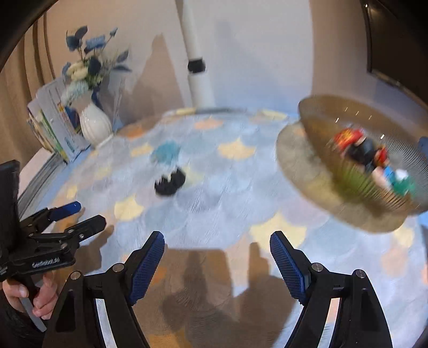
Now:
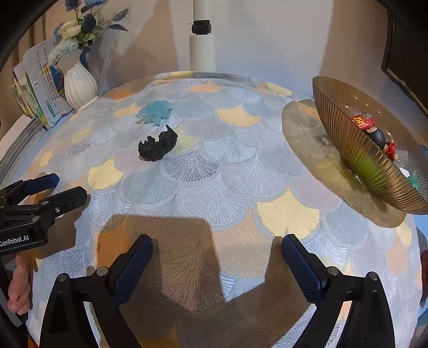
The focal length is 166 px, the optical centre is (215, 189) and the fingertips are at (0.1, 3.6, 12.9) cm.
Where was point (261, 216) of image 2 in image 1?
[254, 236]
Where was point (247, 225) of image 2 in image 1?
[242, 245]
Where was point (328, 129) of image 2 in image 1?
[317, 149]
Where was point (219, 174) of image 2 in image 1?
[220, 204]
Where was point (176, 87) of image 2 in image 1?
[182, 125]
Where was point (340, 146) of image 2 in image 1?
[328, 164]
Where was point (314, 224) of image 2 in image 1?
[301, 240]
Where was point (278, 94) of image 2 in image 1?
[274, 120]
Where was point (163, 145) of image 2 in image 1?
[174, 182]
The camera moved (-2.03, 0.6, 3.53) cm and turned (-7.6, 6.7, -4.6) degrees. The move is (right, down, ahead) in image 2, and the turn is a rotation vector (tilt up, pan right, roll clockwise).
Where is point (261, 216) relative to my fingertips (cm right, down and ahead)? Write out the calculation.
Match in image 1: (254, 236)
Lens distortion: small
Without the rotation = (254, 236) rotated by (7.6, -6.7, 4.6) degrees = (230, 214)
Disparity in x = 230 - 261 = -31 px
Pixels from centre = 230 - 215 = 15 px
Depth = (focal length * move right - pixels from centre * move ahead) / disparity = (166 * (-2.03) - 15 * 3.53) / (-31) = (-336.98 - 52.95) / (-31) = -389.93 / (-31) = 12.6 cm
Right of the camera = (x - centre x) * depth / focal length = (261 - 215) * 12.6 / 166 = 3.5 cm
Down from the camera = (y - centre y) * depth / focal length = (216 - 189) * 12.6 / 166 = 2.0 cm
From the fingertips = (right, down, depth) - fingertips = (3.5, 2.0, 12.6) - (0.1, 3.6, 12.9) = (3.4, -1.6, -0.3) cm
Would closing now pinch that exact spot? maybe
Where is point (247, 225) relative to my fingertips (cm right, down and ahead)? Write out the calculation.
Match in image 1: (242, 245)
Lens distortion: small
Without the rotation = (242, 245) rotated by (7.6, -6.7, 4.6) degrees = (218, 222)
Disparity in x = 218 - 247 = -29 px
Pixels from centre = 218 - 215 = 3 px
Depth = (focal length * move right - pixels from centre * move ahead) / disparity = (166 * (-2.03) - 3 * 3.53) / (-29) = (-336.98 - 10.59) / (-29) = -347.57 / (-29) = 12.0 cm
Right of the camera = (x - centre x) * depth / focal length = (247 - 215) * 12.0 / 166 = 2.3 cm
Down from the camera = (y - centre y) * depth / focal length = (225 - 189) * 12.0 / 166 = 2.6 cm
From the fingertips = (right, down, depth) - fingertips = (2.3, 2.6, 12.0) - (0.1, 3.6, 12.9) = (2.2, -1.0, -0.9) cm
Would closing now pinch that exact spot? maybe
